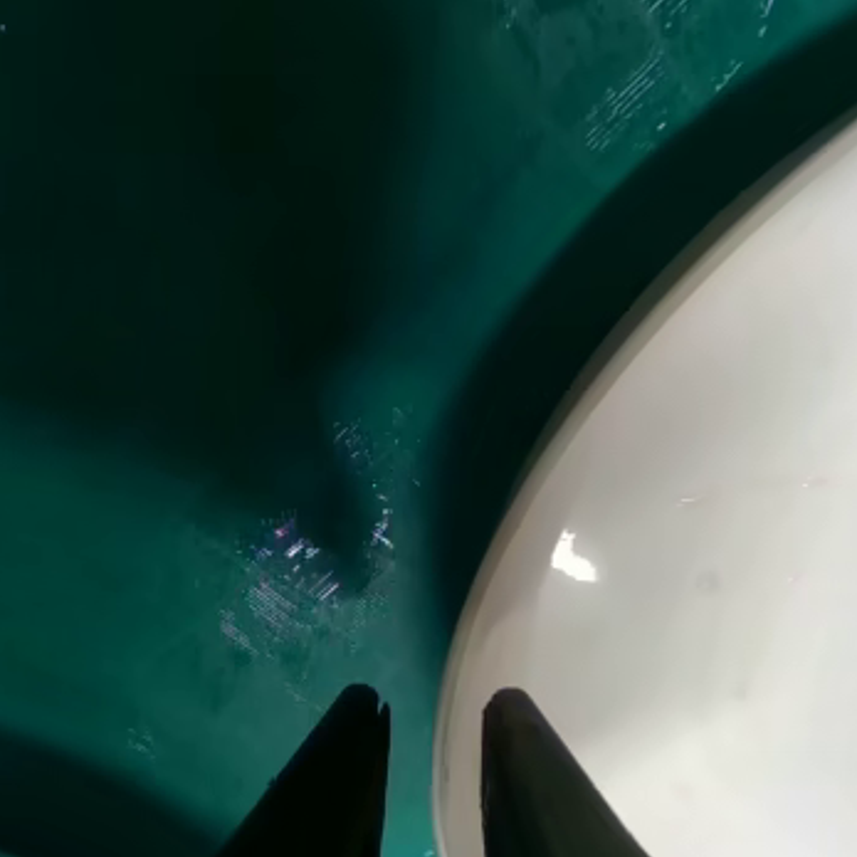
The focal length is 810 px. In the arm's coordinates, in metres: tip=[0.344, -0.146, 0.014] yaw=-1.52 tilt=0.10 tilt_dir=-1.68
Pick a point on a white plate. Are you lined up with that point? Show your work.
White plate: pixel (845, 608)
Going straight down, the gripper lands at: (417, 631)
Gap right in the image ≈ 0.063 m
Gap up in the image ≈ -0.001 m
Image right, in the arm's axes = (cos(yaw), sin(yaw)) = (cos(-1.52), sin(-1.52)) = (0.051, -0.999)
Image up, in the arm's axes = (-sin(yaw), cos(yaw)) = (0.999, 0.051)
Move = gap right × image right + gap up × image up = 0.063 × (0.051, -0.999) + (-0.001) × (0.999, 0.051) = (0.002, -0.063) m
Target = tip + move = (0.344, -0.146) + (0.002, -0.063) = (0.346, -0.209) m
Length of the move = √(0.002² + (-0.063)²) = 0.063 m
Lined up (within 0.02 m)? 0.063 ≥ 0.02, so no
